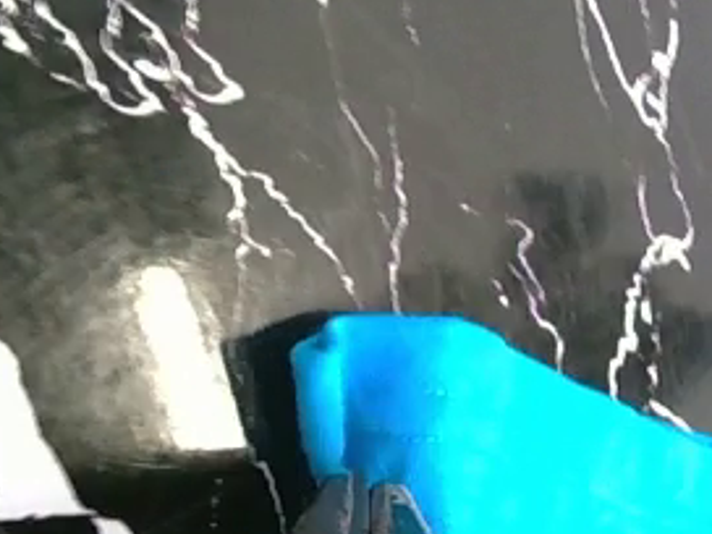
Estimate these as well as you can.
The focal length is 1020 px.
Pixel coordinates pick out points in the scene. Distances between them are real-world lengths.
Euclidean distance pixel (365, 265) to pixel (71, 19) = 0.06 meters
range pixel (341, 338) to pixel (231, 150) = 0.03 meters
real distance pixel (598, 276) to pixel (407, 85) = 0.06 meters
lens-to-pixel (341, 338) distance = 0.15 meters
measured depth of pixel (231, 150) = 0.14 meters
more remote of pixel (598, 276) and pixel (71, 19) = pixel (598, 276)
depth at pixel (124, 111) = 0.13 meters
